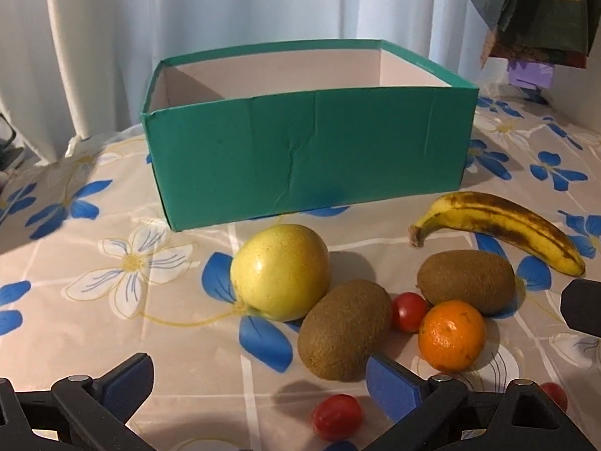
The yellow pear located at x=280, y=269 has a width of 6.0 cm.
As the crow flies, the yellow pear located at x=280, y=269 to the small red fruit located at x=339, y=416 is 8.7 cm.
Of the small red fruit located at x=339, y=416 and the teal-rimmed cardboard box located at x=255, y=131, the one in front from the camera's view is the small red fruit.
